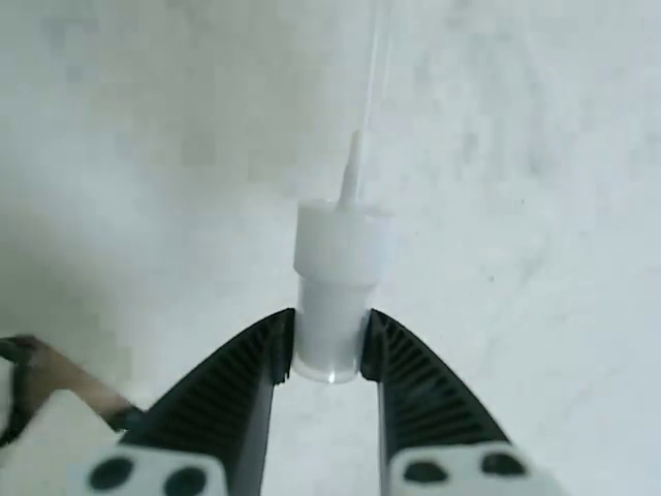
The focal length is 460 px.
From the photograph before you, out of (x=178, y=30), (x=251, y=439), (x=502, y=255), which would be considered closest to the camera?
(x=251, y=439)

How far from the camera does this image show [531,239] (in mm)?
221

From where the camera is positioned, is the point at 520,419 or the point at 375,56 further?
the point at 520,419

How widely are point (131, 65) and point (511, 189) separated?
0.556 ft

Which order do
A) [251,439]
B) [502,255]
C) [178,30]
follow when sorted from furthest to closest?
1. [502,255]
2. [178,30]
3. [251,439]

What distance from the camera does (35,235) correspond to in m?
0.200

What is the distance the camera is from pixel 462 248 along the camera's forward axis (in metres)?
0.218

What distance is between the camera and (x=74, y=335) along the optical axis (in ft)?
0.706

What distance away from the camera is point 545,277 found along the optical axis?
0.228 metres

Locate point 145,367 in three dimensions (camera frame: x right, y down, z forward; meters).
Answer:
(-0.094, 0.057, 0.224)

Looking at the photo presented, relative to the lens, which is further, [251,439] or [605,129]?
[605,129]

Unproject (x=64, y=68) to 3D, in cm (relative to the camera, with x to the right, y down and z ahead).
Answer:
(-10.8, -7.1, 18.3)

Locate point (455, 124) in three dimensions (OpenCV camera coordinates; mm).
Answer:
(50, -54, 202)

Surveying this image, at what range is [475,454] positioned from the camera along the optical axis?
7.8 cm

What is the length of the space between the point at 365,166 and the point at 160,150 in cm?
8.7

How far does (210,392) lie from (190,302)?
128mm

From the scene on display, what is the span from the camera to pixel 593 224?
222mm

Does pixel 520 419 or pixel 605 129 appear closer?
pixel 605 129

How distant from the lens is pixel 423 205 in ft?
0.690

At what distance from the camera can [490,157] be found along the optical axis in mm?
208

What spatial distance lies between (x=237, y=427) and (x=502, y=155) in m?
0.169

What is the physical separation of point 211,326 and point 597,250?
7.45 inches

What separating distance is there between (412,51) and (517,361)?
15.9 centimetres
